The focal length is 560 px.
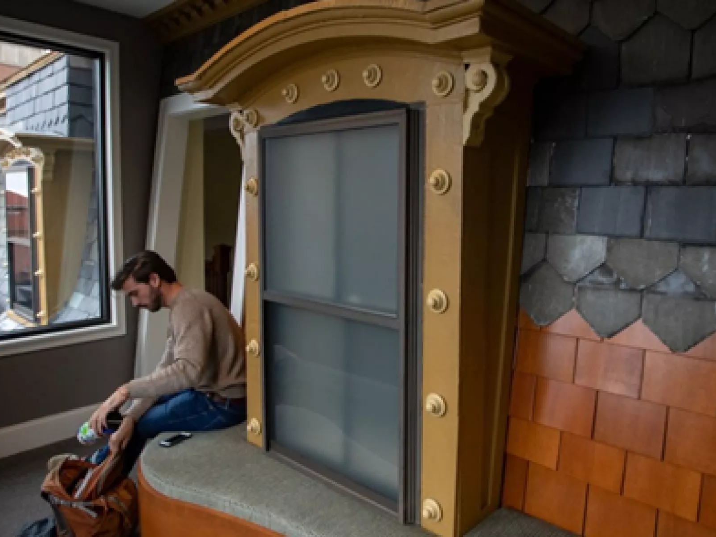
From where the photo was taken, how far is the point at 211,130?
15.0 feet

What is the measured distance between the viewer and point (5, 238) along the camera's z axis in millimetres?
3445

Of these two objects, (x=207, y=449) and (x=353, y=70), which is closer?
(x=353, y=70)

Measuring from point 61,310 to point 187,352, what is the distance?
5.76 feet

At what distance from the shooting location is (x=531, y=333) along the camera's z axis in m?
1.46

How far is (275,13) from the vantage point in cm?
268

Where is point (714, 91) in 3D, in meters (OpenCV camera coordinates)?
(0.78, -0.39, 1.14)

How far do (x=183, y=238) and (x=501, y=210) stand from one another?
2682 millimetres

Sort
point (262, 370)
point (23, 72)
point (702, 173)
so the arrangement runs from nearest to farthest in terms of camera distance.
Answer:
1. point (702, 173)
2. point (262, 370)
3. point (23, 72)

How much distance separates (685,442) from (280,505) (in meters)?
1.09

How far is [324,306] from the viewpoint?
66.7 inches

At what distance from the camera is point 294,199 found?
5.89 feet

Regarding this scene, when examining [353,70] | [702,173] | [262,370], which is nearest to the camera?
[702,173]

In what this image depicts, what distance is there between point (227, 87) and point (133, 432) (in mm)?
1329

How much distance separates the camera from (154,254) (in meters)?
2.32

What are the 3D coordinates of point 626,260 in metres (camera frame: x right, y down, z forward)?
(0.64, -0.02, 1.29)

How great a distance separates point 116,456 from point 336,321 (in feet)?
3.55

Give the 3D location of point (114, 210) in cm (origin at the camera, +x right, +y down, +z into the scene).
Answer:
(-137, -33, 341)

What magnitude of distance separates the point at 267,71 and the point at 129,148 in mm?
1947

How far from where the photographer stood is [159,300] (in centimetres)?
231

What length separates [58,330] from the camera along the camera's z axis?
132 inches

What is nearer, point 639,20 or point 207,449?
point 639,20

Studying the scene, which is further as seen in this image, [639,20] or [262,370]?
[262,370]
